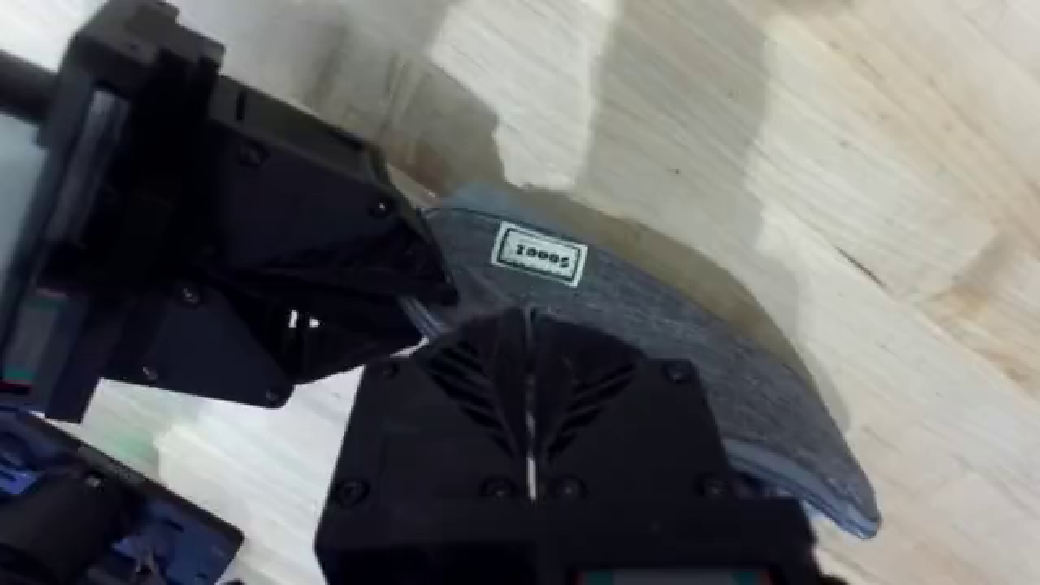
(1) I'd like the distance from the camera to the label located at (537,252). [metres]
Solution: 0.239 metres
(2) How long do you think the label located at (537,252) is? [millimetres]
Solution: 37 millimetres
